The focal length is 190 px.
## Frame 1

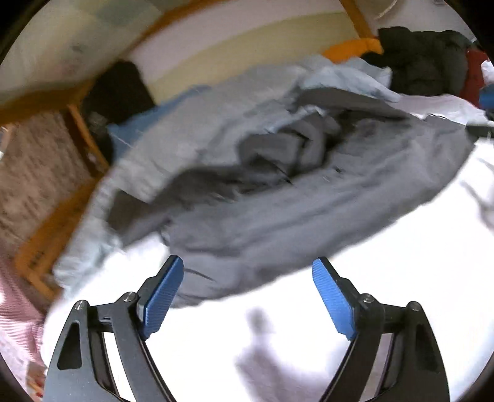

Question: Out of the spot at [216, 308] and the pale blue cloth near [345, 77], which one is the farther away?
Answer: pale blue cloth near [345, 77]

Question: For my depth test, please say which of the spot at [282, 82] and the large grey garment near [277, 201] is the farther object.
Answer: spot at [282, 82]

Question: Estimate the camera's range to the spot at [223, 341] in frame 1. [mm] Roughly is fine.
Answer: 161

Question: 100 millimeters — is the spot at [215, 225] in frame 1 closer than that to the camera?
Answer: No.

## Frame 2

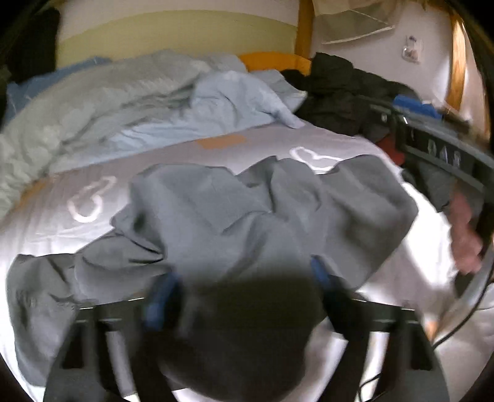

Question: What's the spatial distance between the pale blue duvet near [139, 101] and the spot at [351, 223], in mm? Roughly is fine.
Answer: 633

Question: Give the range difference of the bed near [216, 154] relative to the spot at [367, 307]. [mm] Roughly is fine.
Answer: 337

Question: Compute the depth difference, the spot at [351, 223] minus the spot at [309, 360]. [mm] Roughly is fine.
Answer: 79

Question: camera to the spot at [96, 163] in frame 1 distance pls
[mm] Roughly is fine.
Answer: 954

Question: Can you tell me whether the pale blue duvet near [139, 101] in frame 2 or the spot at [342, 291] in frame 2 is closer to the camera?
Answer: spot at [342, 291] in frame 2

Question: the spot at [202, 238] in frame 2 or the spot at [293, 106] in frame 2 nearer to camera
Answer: spot at [202, 238] in frame 2

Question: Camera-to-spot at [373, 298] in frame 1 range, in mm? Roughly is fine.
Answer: 65

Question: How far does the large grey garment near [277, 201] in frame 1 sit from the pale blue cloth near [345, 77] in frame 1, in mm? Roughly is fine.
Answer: 594

